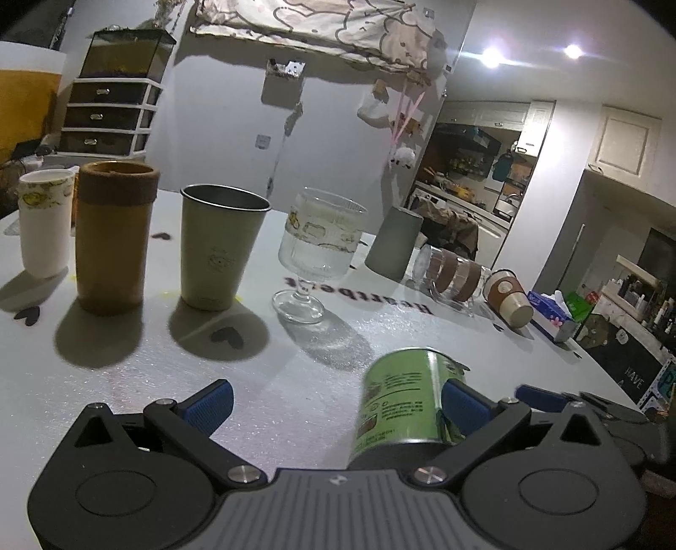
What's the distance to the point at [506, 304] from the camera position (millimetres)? About 516 millimetres.
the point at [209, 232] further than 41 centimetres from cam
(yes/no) No.
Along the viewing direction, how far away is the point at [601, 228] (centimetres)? Close to 156.4 centimetres.
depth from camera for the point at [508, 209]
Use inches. Looks like 80.8 inches.
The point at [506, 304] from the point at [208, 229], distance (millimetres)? roughly 503 millimetres
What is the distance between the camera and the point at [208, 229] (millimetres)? 228 millimetres, roughly.
